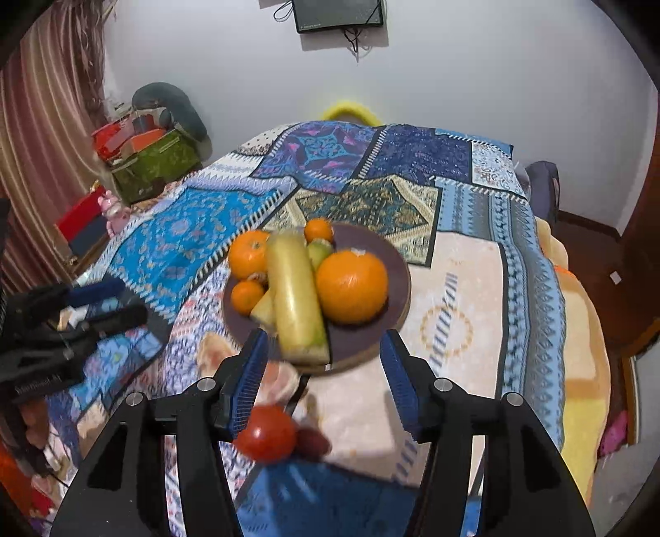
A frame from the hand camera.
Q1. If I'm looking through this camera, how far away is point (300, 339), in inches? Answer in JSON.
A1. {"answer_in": 6.9}

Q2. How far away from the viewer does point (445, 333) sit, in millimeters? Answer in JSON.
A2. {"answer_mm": 213}

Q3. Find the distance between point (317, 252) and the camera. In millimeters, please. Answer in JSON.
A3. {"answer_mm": 261}

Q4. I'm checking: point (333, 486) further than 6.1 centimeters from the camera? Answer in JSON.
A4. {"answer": true}

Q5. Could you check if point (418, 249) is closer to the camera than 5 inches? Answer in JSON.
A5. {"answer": false}

